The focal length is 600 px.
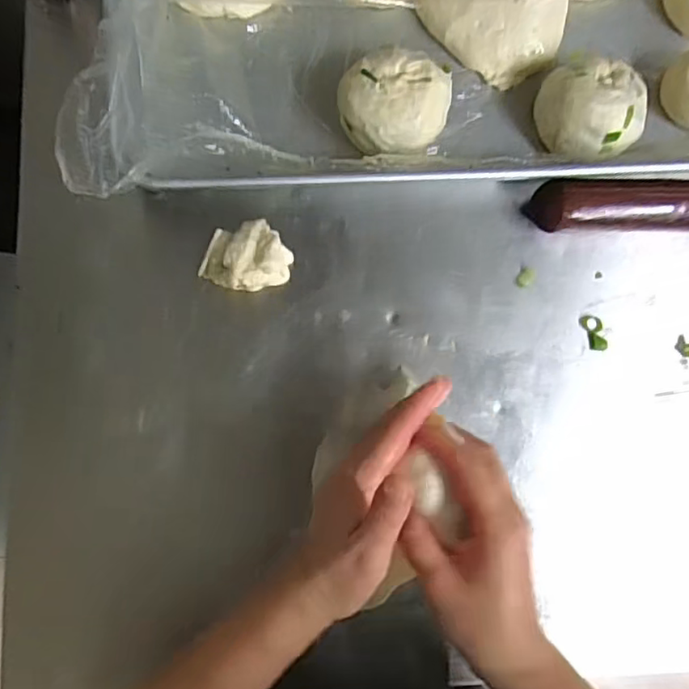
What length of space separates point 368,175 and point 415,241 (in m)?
0.063

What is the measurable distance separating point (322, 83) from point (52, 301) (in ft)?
0.839

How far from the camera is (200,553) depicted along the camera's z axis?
410 mm

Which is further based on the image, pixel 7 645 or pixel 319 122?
pixel 319 122

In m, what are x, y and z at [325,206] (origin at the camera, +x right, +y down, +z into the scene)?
(-0.014, -0.103, 0.449)

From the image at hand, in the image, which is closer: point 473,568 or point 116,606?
point 473,568

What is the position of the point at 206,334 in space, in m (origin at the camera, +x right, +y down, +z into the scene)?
(-0.100, -0.007, 0.435)

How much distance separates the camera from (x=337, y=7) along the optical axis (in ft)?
1.514

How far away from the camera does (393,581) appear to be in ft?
1.421

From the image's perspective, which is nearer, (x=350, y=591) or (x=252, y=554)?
(x=350, y=591)

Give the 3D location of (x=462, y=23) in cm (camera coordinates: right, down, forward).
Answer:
(8.8, -24.1, 45.1)

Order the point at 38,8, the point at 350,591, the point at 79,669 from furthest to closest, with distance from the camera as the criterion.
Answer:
the point at 38,8, the point at 79,669, the point at 350,591

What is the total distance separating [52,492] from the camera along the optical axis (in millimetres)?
406

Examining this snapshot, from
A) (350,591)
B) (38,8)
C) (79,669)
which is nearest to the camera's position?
(350,591)

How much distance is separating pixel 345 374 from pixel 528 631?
19.9cm

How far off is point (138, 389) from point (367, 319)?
17.1cm

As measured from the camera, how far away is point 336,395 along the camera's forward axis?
0.434 metres

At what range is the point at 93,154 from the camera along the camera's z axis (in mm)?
371

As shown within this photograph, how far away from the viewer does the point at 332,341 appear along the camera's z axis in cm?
43.8

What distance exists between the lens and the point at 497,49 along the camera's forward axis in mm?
456

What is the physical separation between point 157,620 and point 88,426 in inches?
5.42

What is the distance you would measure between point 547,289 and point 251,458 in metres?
0.258

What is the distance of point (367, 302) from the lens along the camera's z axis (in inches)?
17.47
